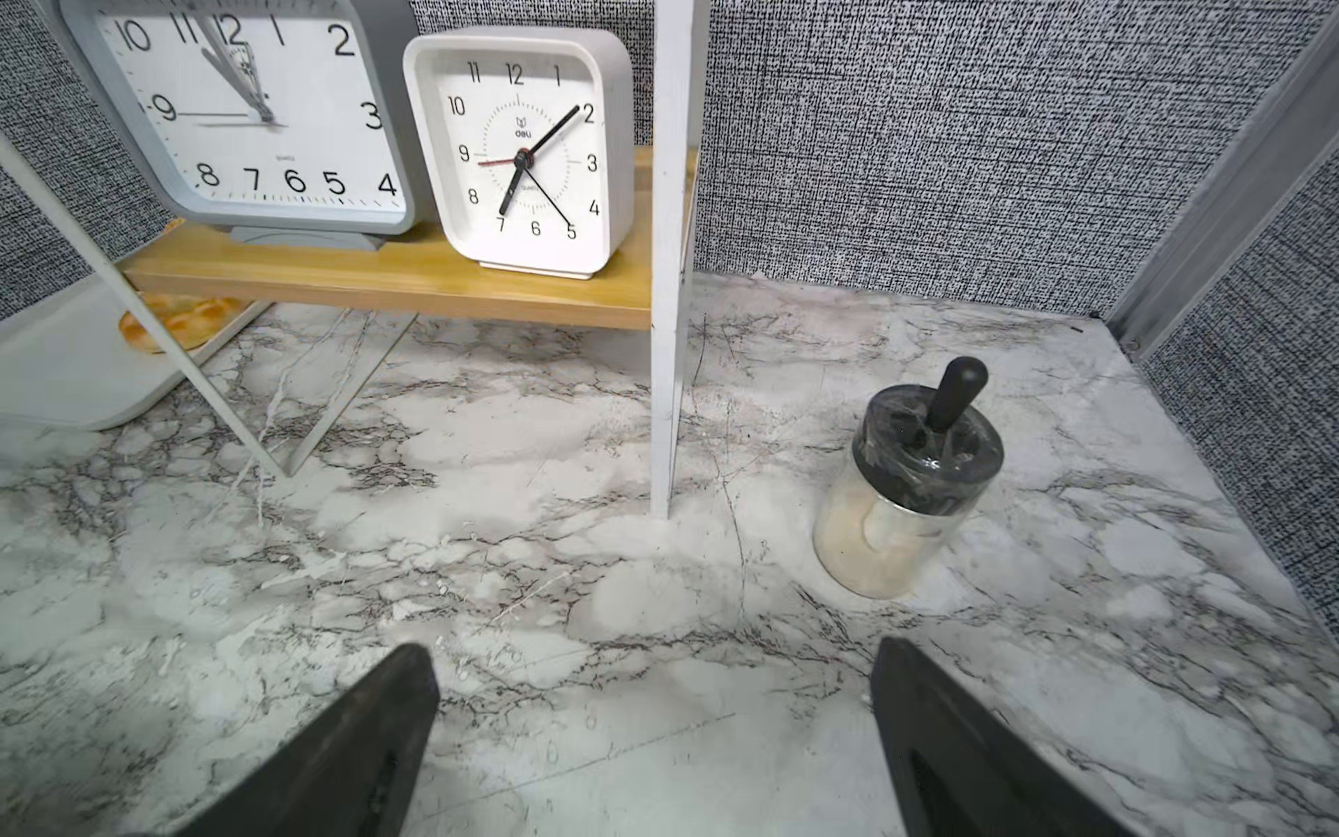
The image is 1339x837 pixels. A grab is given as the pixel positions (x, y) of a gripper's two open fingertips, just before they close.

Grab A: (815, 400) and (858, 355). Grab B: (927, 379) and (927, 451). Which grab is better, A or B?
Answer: B

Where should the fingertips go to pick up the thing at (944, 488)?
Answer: [[888, 381], [1010, 435]]

